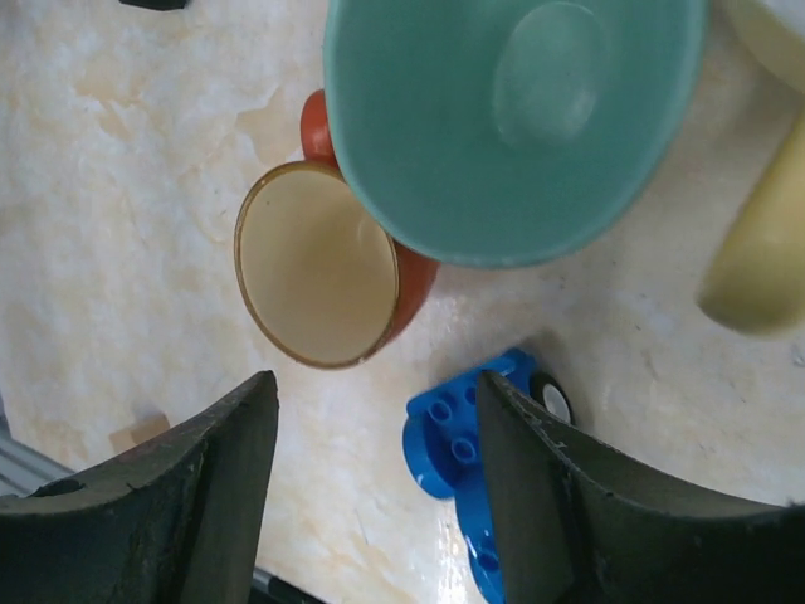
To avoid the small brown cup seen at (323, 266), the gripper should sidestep right.
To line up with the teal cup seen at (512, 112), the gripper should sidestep right.
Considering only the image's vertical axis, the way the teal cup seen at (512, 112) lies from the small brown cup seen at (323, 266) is up.
